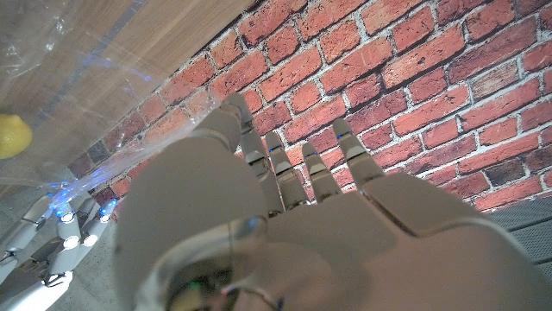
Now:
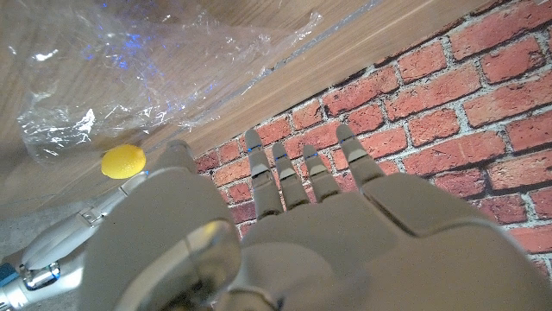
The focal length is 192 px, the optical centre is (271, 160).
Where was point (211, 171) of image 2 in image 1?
[140, 135]
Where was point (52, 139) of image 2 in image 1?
out of view
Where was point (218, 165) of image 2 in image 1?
[145, 127]
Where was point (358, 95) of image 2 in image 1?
[272, 18]
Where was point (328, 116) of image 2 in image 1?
[247, 46]
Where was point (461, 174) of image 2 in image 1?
[364, 81]
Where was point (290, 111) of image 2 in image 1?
[208, 48]
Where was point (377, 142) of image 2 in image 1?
[297, 66]
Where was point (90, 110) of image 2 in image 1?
out of view
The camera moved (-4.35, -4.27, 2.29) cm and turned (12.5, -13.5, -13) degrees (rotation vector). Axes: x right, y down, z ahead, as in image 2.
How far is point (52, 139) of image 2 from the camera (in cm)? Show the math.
Match in image 1: out of view, so can't triangulate
Depth: about 26.3 cm
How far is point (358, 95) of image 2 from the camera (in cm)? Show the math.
Match in image 1: (272, 18)
Lens distortion: small, but non-square pixels can throw off triangulation
Depth: about 50.4 cm
